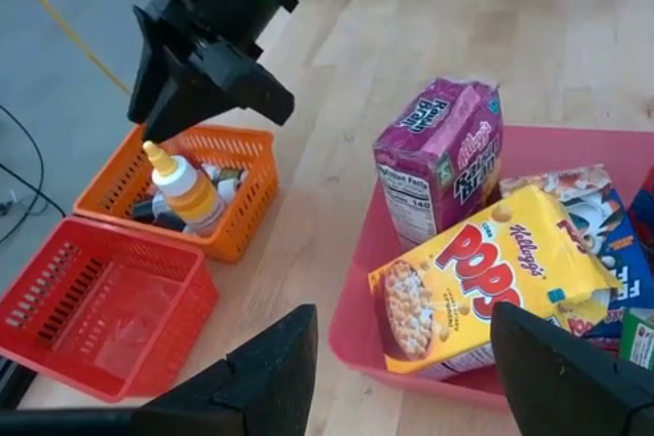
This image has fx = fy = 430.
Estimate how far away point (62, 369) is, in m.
0.294
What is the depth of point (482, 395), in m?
0.244
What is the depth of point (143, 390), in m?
0.283
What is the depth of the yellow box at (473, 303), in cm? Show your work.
Real size ≈ 12.5 cm
Opposite edges: (385, 353), (581, 243)
Size in pixels = √((581 - 385)² + (353 - 243)²) = 225 px
Depth = focal length · real size / size in pixels = 430 · 12.5 / 225 = 23.9 cm
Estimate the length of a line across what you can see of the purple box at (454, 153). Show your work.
Real size ≈ 7.6 cm
Opposite edges: (379, 177), (500, 140)
Size in pixels = √((500 - 379)² + (177 - 140)²) = 127 px
